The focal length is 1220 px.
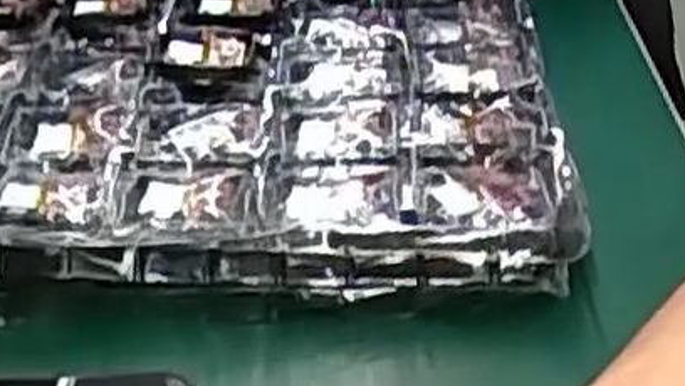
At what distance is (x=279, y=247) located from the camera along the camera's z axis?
43.3 centimetres

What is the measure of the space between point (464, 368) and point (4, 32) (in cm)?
27.9

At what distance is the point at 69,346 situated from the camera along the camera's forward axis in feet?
1.47

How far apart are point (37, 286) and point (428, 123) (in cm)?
16.3

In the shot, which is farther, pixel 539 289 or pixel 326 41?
pixel 326 41

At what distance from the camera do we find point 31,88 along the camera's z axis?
1.691 feet

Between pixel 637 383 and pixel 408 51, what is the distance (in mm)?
243

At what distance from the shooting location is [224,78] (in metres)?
0.51

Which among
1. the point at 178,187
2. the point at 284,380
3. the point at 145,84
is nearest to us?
the point at 284,380

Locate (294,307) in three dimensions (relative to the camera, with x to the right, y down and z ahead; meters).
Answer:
(-0.017, 0.041, 0.443)

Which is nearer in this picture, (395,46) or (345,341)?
(345,341)

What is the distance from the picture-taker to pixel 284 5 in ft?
1.88

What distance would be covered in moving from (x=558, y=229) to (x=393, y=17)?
6.66 inches

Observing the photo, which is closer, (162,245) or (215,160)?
(162,245)

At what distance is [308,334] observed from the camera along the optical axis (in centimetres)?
44.0

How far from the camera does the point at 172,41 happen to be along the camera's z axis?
20.75 inches

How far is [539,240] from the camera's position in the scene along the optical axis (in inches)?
16.85

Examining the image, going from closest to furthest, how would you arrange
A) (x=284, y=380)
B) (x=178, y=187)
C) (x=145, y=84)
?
1. (x=284, y=380)
2. (x=178, y=187)
3. (x=145, y=84)

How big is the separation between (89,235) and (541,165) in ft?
0.56

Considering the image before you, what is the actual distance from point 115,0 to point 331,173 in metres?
0.17

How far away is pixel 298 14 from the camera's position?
57.2cm

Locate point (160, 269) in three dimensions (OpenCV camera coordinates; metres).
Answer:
(-0.064, 0.027, 0.433)

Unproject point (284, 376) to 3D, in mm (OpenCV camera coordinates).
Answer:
(-20, 62, 420)
